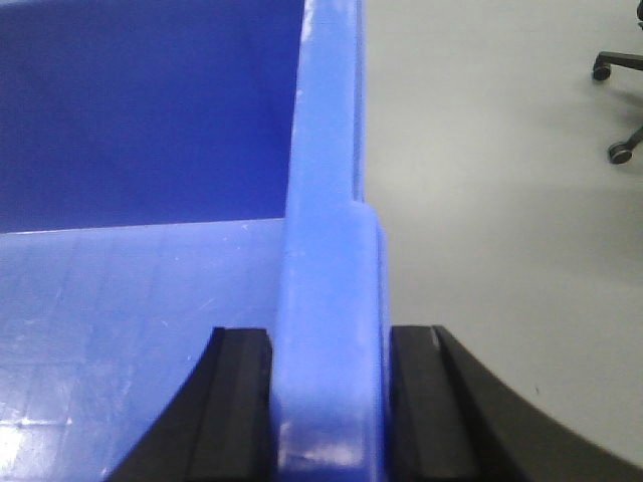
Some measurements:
the spot at pixel (211, 378) ↔ the scuffed bin floor @ (122, 321) distance (meters) = 0.235
the scuffed bin floor @ (122, 321) distance from lens (meters) = 0.304
nearer the camera, the spot at pixel (69, 248) or the spot at pixel (211, 378) = spot at pixel (211, 378)
3D distance between the spot at pixel (326, 202) and the spot at pixel (305, 34) (meters) = 0.077
